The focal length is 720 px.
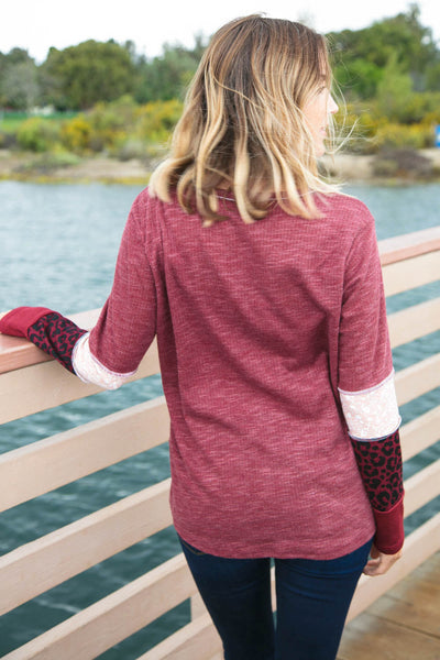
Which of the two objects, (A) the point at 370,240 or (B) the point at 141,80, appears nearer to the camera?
(A) the point at 370,240

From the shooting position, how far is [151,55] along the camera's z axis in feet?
104

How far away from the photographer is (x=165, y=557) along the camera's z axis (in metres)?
3.66

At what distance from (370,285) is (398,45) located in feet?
165

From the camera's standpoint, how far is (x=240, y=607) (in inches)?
35.7

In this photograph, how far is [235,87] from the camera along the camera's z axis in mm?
734

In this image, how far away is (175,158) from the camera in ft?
2.54

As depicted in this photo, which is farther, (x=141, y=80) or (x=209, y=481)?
(x=141, y=80)

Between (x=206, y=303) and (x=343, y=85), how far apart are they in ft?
1.41

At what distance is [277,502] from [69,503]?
327 cm

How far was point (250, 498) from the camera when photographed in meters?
0.81

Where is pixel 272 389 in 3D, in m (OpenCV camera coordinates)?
(0.06, 0.06, 0.78)

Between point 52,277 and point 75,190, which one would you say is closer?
point 52,277

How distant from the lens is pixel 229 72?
74 cm

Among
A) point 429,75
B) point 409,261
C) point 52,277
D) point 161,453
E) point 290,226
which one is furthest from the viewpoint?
point 429,75

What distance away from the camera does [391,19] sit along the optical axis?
4834 centimetres

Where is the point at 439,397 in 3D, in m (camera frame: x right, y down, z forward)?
(1.95, 0.60, 6.41)

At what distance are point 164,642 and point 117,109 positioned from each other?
30.8 metres

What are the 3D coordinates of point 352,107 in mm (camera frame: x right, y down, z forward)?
(181, -304, 983)

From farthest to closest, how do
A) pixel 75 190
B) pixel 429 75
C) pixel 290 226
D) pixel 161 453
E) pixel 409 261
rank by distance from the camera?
1. pixel 429 75
2. pixel 75 190
3. pixel 161 453
4. pixel 409 261
5. pixel 290 226

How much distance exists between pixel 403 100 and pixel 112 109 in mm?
14353

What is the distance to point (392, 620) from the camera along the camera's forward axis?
5.48ft

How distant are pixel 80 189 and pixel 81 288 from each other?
17.8m
